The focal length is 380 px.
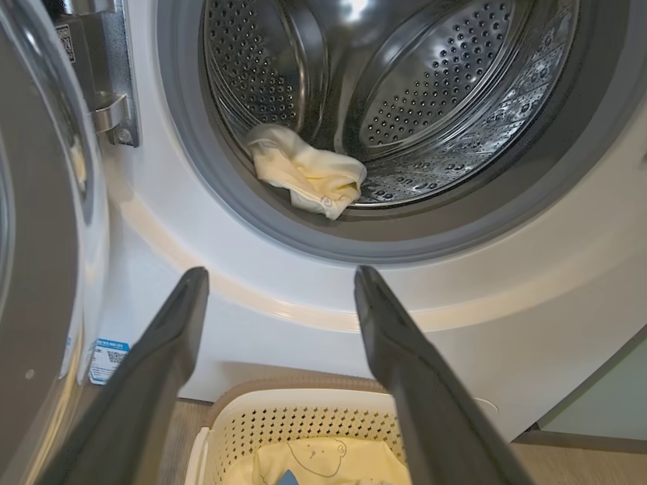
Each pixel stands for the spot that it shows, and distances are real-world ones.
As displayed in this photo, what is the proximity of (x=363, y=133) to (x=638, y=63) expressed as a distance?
0.455 m

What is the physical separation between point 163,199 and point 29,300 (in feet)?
0.451

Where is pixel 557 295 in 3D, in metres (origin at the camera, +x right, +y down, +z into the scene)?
(0.206, 0.047, 0.359)

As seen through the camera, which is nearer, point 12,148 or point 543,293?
point 12,148

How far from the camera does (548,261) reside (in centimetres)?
35.3

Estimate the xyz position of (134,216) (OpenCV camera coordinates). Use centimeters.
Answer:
(-16.3, -2.2, 31.3)

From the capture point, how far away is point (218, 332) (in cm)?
41.3

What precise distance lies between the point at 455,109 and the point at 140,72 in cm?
53.3

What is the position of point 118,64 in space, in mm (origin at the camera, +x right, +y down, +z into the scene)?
(-138, -120, 235)

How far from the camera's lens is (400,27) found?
563 mm

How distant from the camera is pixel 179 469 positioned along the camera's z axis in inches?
19.11

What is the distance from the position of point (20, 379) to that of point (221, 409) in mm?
225

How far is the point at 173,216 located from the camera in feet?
1.066

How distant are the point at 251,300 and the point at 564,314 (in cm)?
29.5

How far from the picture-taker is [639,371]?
17.21 inches

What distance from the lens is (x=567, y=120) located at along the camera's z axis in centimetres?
29.1

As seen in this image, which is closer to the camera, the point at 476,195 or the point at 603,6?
the point at 603,6

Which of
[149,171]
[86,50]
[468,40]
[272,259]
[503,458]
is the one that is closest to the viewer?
[503,458]

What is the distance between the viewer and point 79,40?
0.657 ft

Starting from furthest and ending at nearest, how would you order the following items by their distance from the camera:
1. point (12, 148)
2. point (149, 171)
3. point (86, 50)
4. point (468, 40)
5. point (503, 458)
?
1. point (468, 40)
2. point (149, 171)
3. point (86, 50)
4. point (12, 148)
5. point (503, 458)

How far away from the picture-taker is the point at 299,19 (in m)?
0.549

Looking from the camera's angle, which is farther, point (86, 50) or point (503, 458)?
point (86, 50)

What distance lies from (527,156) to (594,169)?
0.046 meters
